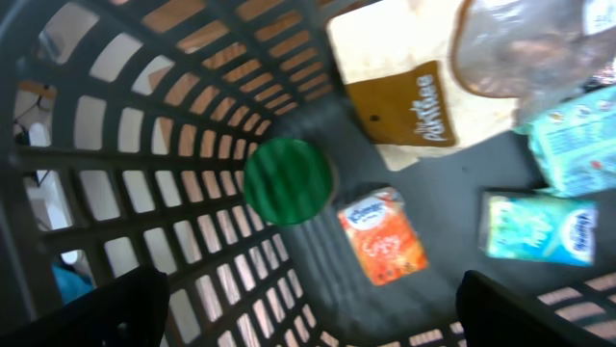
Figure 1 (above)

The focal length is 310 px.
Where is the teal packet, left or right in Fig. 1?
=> right
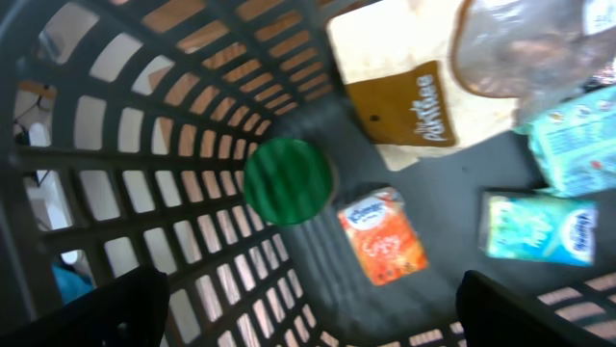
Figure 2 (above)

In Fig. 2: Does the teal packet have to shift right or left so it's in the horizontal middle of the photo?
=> left
